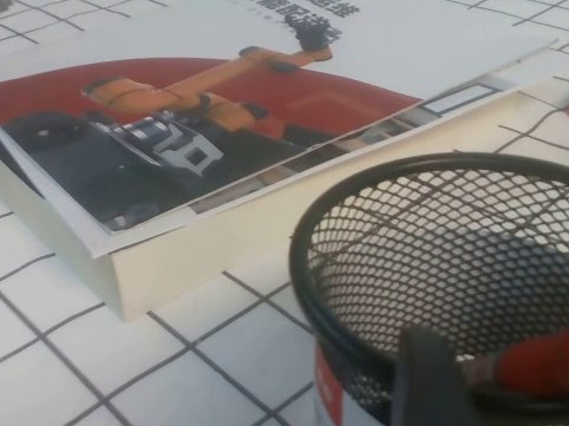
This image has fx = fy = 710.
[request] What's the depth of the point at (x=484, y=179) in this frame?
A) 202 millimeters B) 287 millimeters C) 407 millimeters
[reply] A
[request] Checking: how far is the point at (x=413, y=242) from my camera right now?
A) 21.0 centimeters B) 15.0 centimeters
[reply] A
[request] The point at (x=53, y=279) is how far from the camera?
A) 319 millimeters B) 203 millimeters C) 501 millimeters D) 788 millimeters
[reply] A
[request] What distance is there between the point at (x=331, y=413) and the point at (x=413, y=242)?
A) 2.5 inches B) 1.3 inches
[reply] A
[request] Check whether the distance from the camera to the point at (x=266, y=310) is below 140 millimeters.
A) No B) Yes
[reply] A
